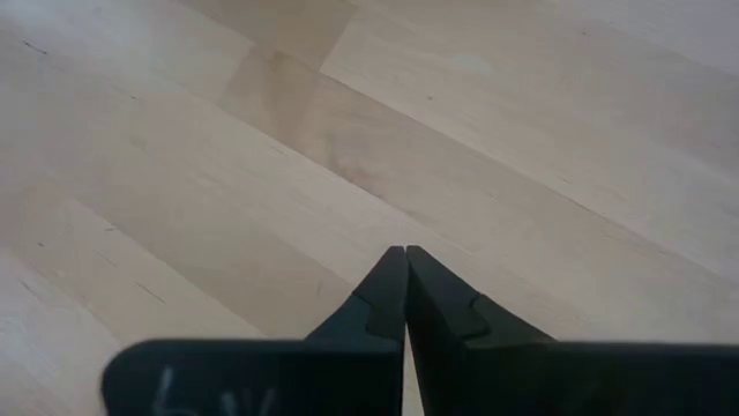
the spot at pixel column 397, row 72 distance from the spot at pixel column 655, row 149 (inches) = 5.4
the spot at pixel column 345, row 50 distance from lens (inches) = 8.7
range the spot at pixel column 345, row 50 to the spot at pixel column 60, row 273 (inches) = 8.6
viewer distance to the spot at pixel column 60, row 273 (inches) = 8.8
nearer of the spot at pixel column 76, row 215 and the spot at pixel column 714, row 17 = spot at pixel column 714, row 17
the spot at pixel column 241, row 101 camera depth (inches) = 8.9
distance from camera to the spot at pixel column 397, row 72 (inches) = 8.4
